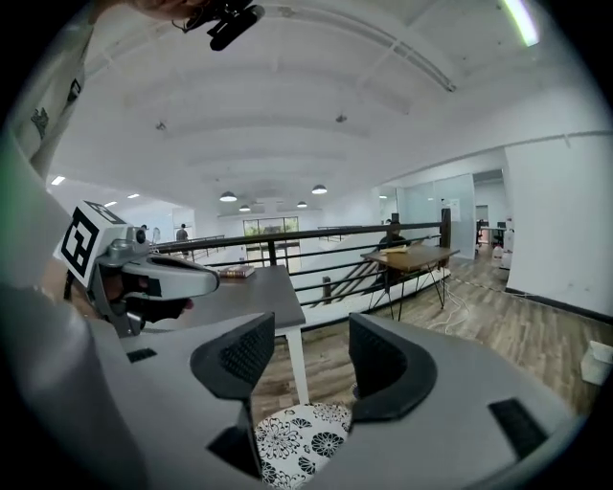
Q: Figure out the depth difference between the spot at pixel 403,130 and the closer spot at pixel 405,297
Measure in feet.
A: 2.6
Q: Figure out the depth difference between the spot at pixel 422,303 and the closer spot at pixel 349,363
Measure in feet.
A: 2.0
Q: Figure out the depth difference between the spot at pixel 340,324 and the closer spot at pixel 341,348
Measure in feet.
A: 1.1
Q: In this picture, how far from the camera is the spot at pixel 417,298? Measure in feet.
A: 5.7
